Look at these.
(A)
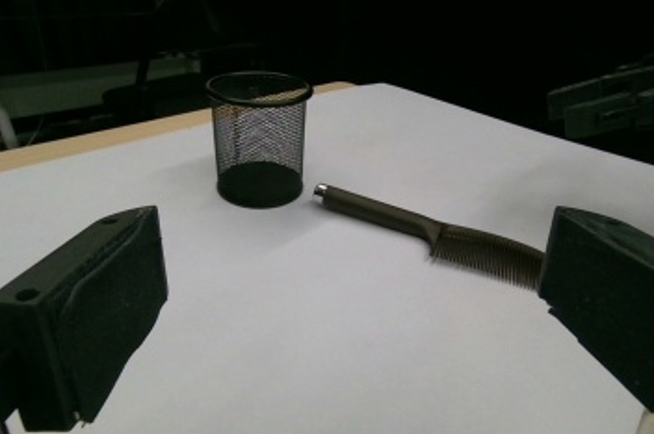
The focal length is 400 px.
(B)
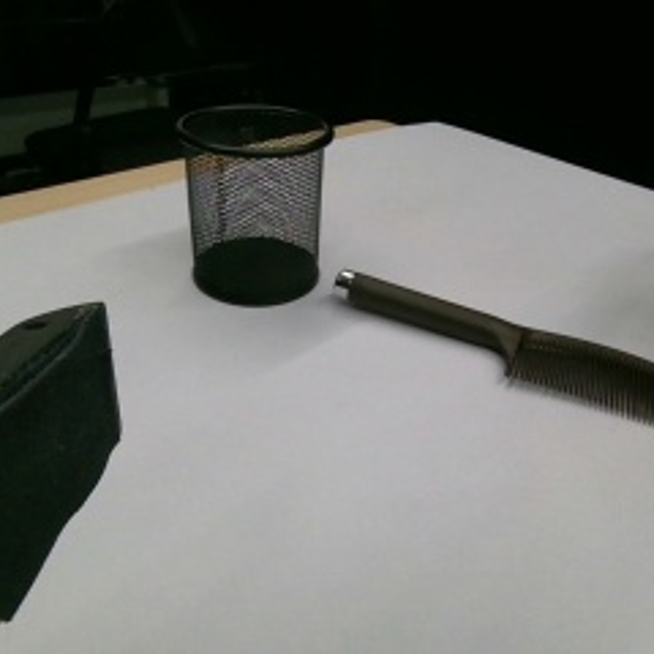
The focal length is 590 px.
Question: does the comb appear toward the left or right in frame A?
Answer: right

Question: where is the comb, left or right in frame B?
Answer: right

